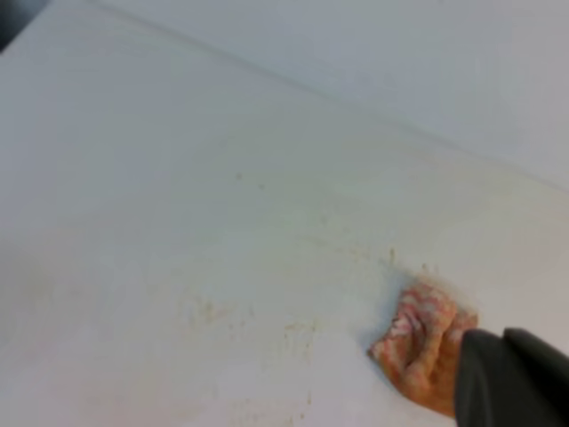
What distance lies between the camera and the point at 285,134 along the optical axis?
2.052ft

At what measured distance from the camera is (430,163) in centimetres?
60.6

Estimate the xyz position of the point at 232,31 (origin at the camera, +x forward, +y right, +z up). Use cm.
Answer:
(62.5, -4.9, 22.7)

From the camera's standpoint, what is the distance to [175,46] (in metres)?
0.68

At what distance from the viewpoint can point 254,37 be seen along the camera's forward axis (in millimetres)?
616

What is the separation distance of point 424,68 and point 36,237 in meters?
0.43

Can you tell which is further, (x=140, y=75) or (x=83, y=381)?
(x=140, y=75)

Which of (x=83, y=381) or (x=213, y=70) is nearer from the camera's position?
(x=83, y=381)

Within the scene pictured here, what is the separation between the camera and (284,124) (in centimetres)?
63.2

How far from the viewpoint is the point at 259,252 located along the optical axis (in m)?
0.56

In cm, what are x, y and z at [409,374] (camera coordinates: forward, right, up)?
(49.4, 12.2, -13.1)

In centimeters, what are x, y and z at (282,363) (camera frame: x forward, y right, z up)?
(50.7, 0.7, -12.6)

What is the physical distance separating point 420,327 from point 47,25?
59.2 centimetres

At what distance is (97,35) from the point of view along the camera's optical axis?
2.289ft

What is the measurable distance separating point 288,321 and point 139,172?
239mm

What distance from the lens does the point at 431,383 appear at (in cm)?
49.5

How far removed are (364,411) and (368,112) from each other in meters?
0.32

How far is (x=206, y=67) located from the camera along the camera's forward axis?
66.8cm

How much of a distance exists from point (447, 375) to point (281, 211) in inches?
9.09

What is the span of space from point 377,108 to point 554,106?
17.8cm
